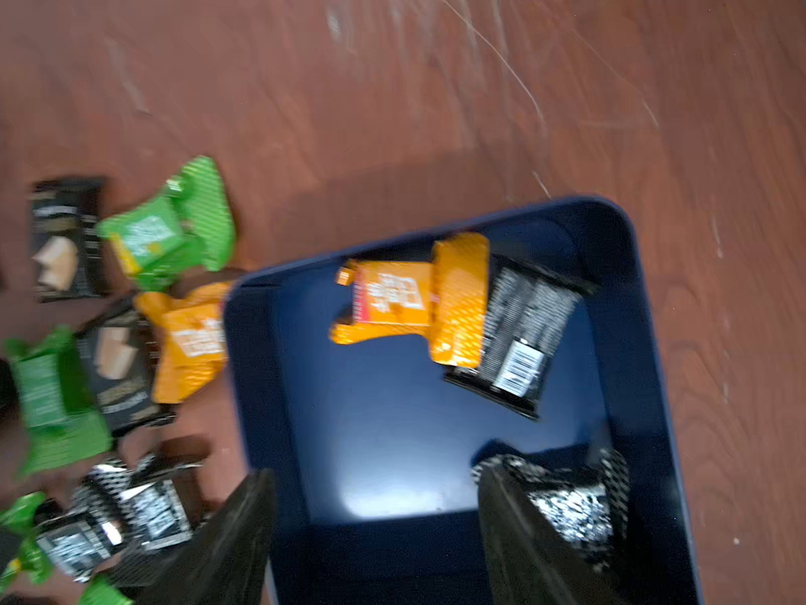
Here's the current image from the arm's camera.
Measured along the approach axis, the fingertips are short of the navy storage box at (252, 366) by 0.090 meters.
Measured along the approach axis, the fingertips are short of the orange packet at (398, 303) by 0.099 meters.
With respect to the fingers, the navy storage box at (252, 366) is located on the left.
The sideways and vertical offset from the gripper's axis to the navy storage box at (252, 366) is 0.073 meters left and 0.028 meters down.
